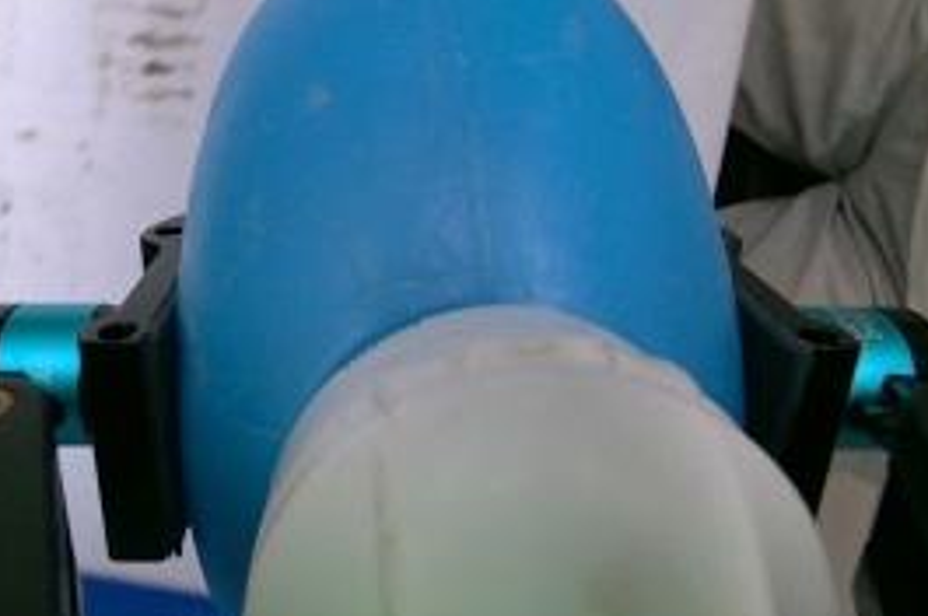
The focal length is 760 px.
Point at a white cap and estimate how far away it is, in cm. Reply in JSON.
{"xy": [530, 516], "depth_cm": 5.2}
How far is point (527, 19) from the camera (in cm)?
8.7
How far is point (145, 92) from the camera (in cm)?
31.5
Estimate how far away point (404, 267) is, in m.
0.07
